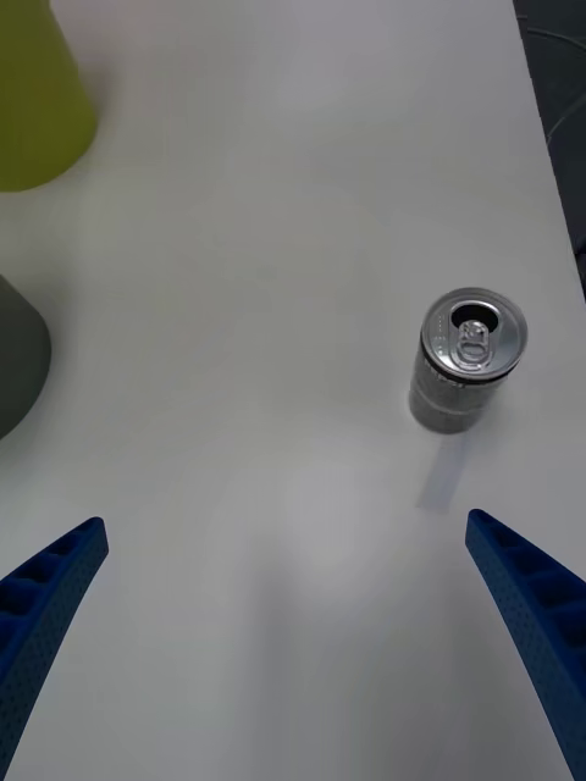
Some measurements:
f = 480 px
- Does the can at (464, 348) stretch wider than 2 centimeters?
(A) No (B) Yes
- (B) Yes
